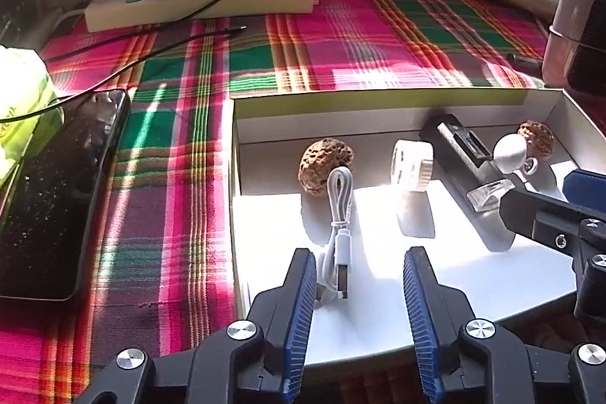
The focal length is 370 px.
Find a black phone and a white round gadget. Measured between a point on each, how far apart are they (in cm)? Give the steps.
Black phone: at (63, 195), depth ≈ 16.3 cm
White round gadget: at (411, 167), depth ≈ 19.4 cm
Difference across the image ≈ 19.5 cm
Depth difference = 19.4 − 16.3 = 3.1 cm
Distance = √(difference across the image² + depth difference²) = √(19.5² + 3.1²) = 19.7 cm
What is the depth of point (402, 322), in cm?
15.7
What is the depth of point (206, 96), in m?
0.252
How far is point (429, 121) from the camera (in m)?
0.231
